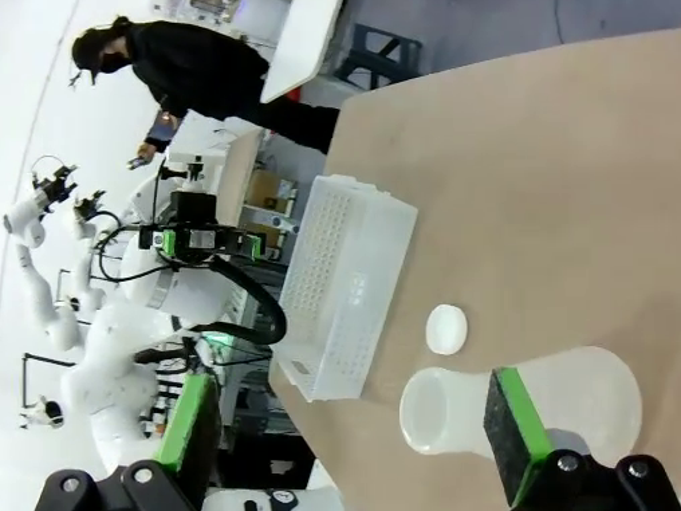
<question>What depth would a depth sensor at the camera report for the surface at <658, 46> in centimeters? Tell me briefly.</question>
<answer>Approximately 32 centimeters.</answer>
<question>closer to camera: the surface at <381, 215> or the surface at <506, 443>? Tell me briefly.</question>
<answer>The surface at <506, 443> sits closer.</answer>
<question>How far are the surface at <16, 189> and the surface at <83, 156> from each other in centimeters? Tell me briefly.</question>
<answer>67 centimeters</answer>
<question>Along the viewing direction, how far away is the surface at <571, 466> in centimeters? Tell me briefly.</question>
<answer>Depth: 9 centimeters.</answer>
